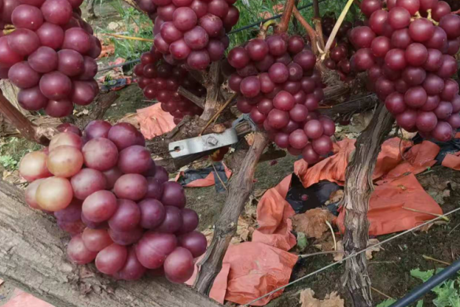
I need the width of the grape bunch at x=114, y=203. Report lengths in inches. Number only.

4.5

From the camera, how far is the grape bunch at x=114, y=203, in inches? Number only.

17.7

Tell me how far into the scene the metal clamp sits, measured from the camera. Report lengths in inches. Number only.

28.7

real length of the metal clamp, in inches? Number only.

4.9

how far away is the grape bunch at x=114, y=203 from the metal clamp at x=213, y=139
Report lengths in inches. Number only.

11.2

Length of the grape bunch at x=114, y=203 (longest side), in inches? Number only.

6.6

